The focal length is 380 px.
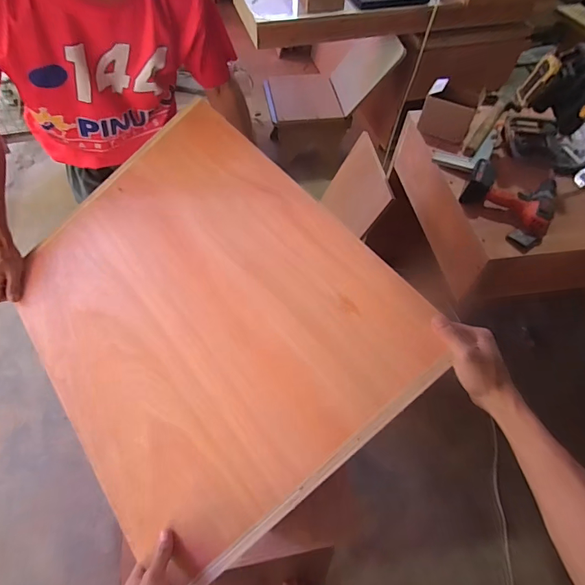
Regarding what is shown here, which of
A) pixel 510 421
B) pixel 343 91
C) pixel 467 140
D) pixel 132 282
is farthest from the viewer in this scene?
pixel 343 91

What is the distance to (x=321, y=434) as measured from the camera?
54.7 cm

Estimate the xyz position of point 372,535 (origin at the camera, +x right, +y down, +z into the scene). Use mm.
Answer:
(273, 834, 1318)

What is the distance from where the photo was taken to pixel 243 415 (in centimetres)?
57.9

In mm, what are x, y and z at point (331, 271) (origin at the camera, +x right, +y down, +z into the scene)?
(60, -33, 601)

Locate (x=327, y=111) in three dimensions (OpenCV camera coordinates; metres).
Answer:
(0.191, -1.006, 2.150)

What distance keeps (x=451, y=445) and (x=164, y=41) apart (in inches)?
59.33

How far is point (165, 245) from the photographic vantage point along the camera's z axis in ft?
2.316

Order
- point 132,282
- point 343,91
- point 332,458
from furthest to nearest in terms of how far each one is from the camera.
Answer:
1. point 343,91
2. point 132,282
3. point 332,458

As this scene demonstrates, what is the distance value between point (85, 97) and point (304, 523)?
1.053m

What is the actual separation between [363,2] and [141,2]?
1495 millimetres

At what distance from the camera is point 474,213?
106.3 cm

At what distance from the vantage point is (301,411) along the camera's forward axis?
561 millimetres

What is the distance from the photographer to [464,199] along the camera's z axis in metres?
1.068

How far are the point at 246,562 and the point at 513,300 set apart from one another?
1631 mm

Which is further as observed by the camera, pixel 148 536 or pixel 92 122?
pixel 92 122

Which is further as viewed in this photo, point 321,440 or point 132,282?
point 132,282

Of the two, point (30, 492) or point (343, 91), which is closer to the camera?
point (30, 492)

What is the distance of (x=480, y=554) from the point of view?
1.299m

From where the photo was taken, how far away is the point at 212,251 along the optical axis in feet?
2.214

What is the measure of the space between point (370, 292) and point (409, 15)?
193.1 centimetres

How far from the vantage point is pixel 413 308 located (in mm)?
544

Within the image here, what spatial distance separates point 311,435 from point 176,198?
492mm
